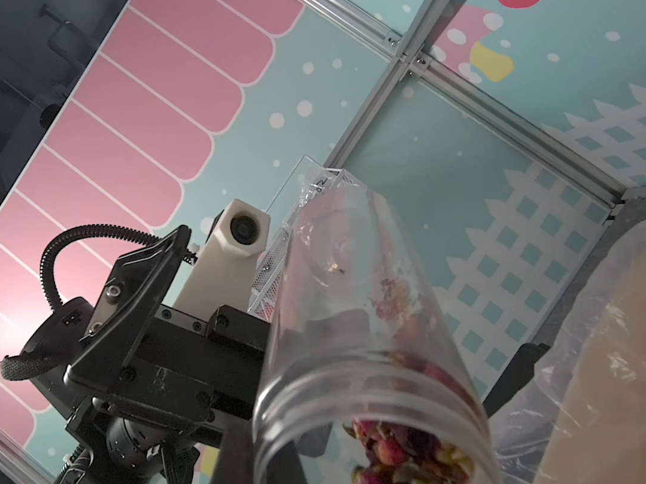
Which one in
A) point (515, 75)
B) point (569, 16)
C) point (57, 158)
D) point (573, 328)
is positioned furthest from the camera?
point (57, 158)

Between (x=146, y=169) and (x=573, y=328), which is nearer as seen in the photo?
(x=573, y=328)

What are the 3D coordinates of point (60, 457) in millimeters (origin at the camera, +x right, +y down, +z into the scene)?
(-523, 401, 745)

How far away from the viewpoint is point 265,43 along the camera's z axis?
0.75 m

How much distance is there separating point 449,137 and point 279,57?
1.146 ft

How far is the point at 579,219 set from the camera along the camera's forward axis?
0.80m

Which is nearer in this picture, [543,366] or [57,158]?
[543,366]

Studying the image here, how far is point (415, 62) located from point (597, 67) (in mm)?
272

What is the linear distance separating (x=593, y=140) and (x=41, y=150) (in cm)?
99.6

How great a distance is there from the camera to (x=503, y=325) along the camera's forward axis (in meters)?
0.80

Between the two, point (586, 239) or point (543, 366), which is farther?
point (586, 239)

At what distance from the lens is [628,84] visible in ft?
1.86

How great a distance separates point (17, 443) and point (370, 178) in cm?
85.2

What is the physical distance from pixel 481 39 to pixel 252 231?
21.20 inches

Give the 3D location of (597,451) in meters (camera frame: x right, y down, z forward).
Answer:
(0.105, 0.076, 0.180)

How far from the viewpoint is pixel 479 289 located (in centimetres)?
79.2

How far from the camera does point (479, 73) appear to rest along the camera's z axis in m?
0.72

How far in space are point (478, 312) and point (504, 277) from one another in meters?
0.07

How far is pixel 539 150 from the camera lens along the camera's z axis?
0.77 meters

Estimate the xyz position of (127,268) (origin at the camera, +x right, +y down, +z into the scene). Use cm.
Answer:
(-10.6, 1.3, 20.3)

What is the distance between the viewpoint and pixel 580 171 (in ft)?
2.55

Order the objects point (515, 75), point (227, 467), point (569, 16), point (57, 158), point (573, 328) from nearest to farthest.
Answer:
point (227, 467), point (573, 328), point (569, 16), point (515, 75), point (57, 158)

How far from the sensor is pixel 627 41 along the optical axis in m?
0.51
